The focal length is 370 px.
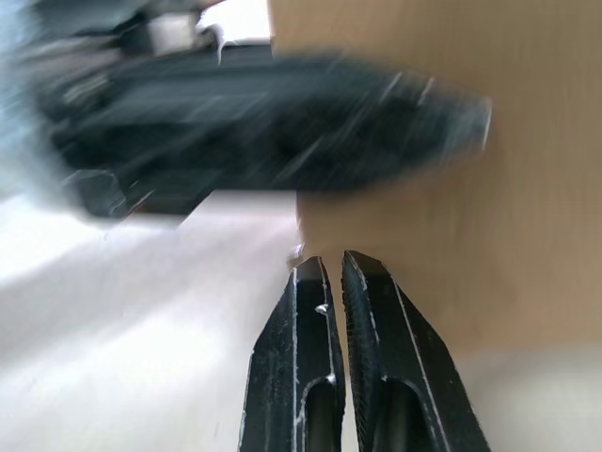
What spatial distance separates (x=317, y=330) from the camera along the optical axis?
0.066 m

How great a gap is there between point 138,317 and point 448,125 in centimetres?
16.0

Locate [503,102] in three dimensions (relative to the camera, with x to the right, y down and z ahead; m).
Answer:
(0.043, -0.025, 0.075)

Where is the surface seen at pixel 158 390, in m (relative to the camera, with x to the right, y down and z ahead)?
(-0.055, 0.065, 0.147)

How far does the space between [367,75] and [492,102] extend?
27mm

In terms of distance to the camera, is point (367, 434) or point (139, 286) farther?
point (139, 286)

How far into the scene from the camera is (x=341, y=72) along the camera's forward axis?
0.236 ft

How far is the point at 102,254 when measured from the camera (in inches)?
8.31

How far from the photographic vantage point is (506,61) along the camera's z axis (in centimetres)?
7.1

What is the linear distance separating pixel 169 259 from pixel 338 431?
0.157m

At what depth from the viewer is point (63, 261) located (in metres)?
0.213

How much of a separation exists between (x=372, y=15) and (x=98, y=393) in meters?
0.166

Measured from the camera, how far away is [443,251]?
0.298 ft

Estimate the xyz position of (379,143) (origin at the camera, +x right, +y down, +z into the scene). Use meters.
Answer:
(0.017, -0.016, 0.074)

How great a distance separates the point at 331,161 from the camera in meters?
0.076

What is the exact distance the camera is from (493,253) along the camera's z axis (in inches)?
3.53

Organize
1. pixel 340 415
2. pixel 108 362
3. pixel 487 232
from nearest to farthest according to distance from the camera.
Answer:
pixel 340 415, pixel 487 232, pixel 108 362

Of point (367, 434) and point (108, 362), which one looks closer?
point (367, 434)

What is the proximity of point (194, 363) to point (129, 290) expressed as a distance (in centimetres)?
6.2

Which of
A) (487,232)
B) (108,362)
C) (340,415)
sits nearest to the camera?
(340,415)

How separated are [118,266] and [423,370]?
185mm

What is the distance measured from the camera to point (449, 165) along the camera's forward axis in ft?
0.265

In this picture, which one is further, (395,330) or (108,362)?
(108,362)
